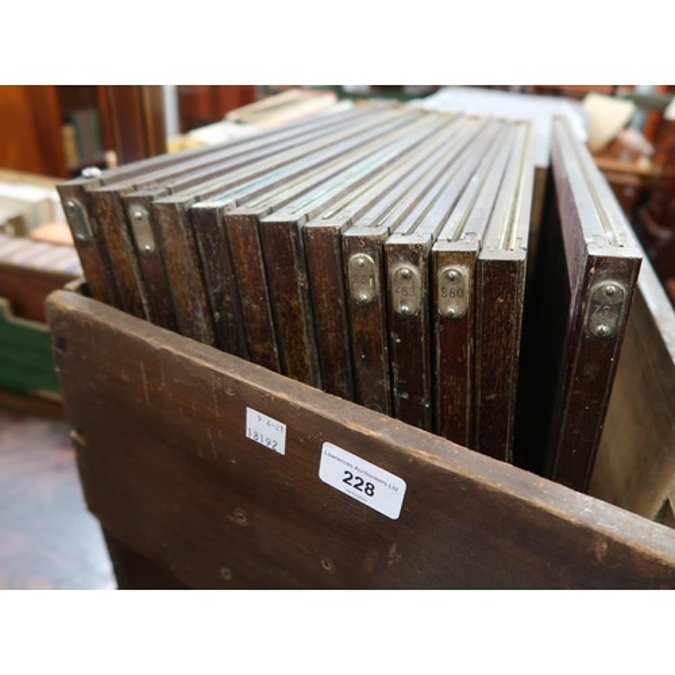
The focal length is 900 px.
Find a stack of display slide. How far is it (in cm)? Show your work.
Position in the image: (343, 257)
Endpoints: (68, 212), (627, 305)
Span in the image = sqrt((627 - 68)^2 + (305 - 212)^2) = 567 px
Physical span ≈ 33.6 cm
Depth = focal length * physical span / span in the image = 900 * 33.6 / 567 = 53.3 cm
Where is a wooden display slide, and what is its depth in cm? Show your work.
Position in the image: (587, 308)
Endpoints: (566, 124), (582, 489)
Span in the image = sqrt((582 - 566)^2 + (489 - 124)^2) = 365 px
Physical span ≈ 19.6 cm
Depth = focal length * physical span / span in the image = 900 * 19.6 / 365 = 48.3 cm
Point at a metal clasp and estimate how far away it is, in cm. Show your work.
Position in the image: (605, 308)
Endpoints: (598, 336), (613, 281)
Span in the image = sqrt((613 - 598)^2 + (336 - 281)^2) = 57 px
Physical span ≈ 2.9 cm
Depth = focal length * physical span / span in the image = 900 * 2.9 / 57 = 45.8 cm
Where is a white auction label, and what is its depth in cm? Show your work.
Position in the image: (362, 481)
Endpoints: (321, 455), (402, 504)
Span in the image = sqrt((402 - 321)^2 + (504 - 455)^2) = 95 px
Physical span ≈ 5.2 cm
Depth = focal length * physical span / span in the image = 900 * 5.2 / 95 = 49.3 cm
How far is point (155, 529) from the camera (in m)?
0.649
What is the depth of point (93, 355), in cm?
59.2
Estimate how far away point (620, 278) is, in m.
0.447
